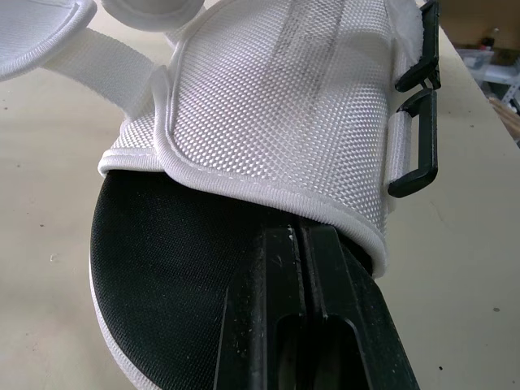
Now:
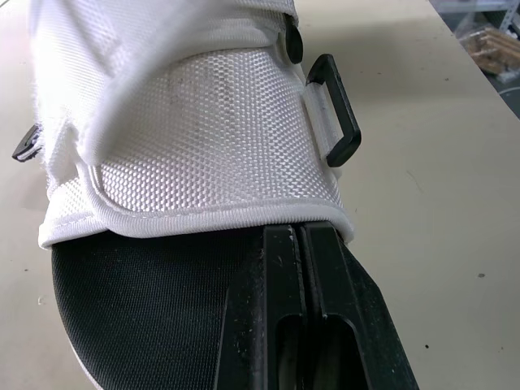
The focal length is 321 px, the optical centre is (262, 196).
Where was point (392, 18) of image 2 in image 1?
hidden
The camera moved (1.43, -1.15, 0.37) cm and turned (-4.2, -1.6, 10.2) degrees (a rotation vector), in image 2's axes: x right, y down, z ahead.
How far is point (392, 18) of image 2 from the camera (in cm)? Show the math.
In image 1: hidden, so can't triangulate
Depth ≈ 22.7 cm
